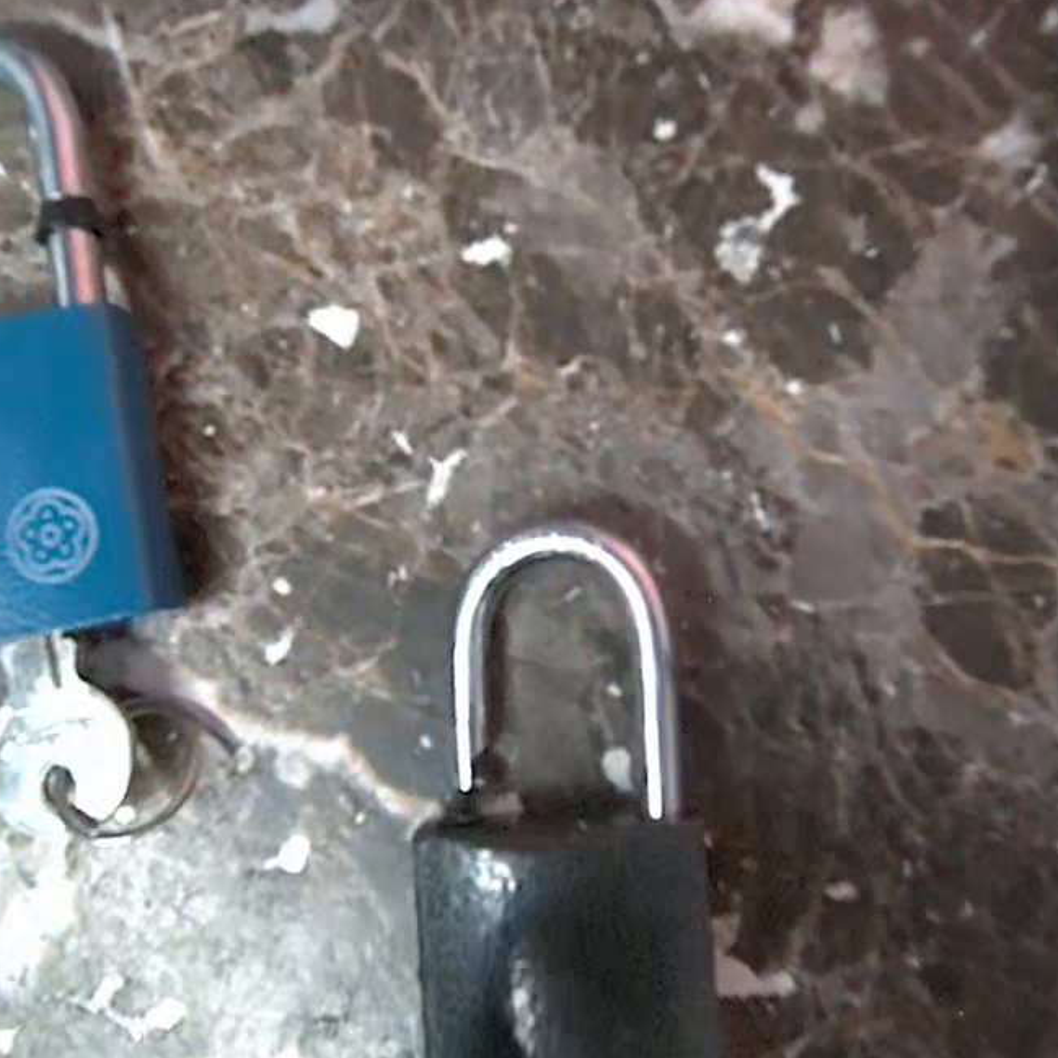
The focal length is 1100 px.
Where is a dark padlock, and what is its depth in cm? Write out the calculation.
Location: (559, 902)
Edge pixels: (417, 840), (687, 822)
Size in pixels = sqrt((687 - 417)^2 + (840 - 822)^2) = 271 px
Real size ≈ 2.9 cm
Depth = focal length * real size / size in pixels = 1100 * 2.9 / 271 = 11.8 cm
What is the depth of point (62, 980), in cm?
13.5
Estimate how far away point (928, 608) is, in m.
0.121
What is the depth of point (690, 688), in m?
0.125
